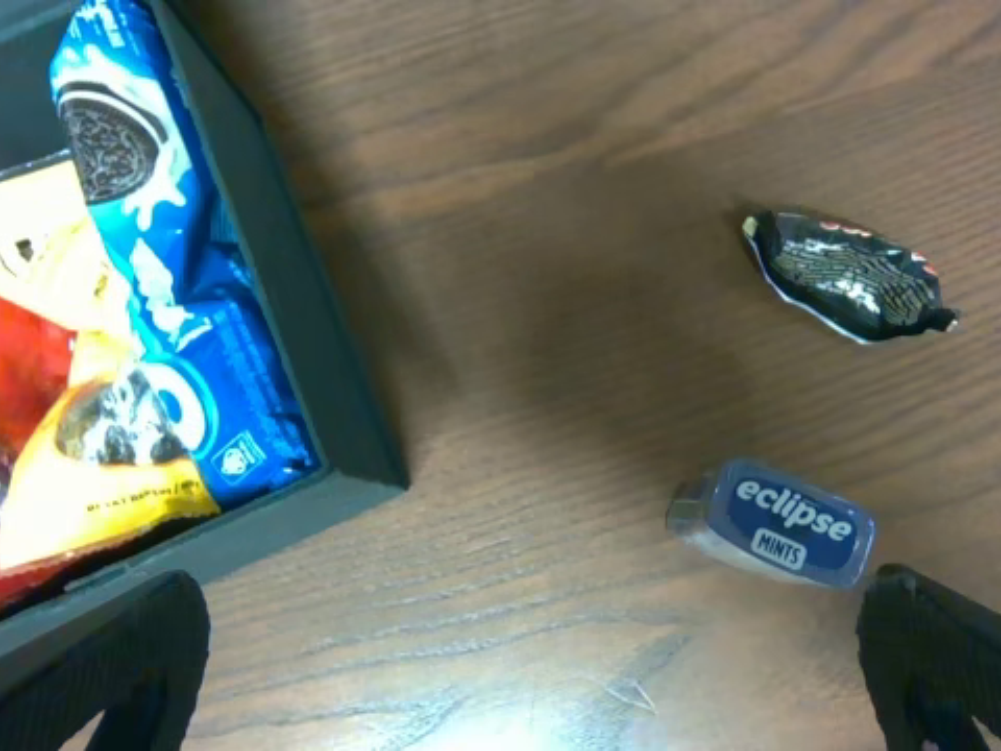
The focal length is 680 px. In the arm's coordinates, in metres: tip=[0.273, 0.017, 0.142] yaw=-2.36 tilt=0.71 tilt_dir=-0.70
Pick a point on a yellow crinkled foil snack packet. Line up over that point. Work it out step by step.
Yellow crinkled foil snack packet: pixel (105, 478)
Spot straight below the gripper: (561, 586)
Gap right in the image: about -0.142 m
Gap up in the image: about 0.032 m
Image right, in the arm's axes = (cos(yaw), sin(yaw)) = (cos(-2.36), sin(-2.36)) = (-0.710, -0.704)
Image up, in the arm's axes = (-sin(yaw), cos(yaw)) = (0.704, -0.710)
Move = gap right * image right + gap up * image up = -0.142 * (-0.710, -0.704) + 0.032 * (0.704, -0.710) = (0.123, 0.077) m
New position = tip + move = (0.273, 0.017) + (0.123, 0.077) = (0.396, 0.094) m
Length of the move = sqrt(0.123^2 + 0.077^2) = 0.145 m
Lined up already (within 0.02 m)? 0.145 >= 0.02, so no
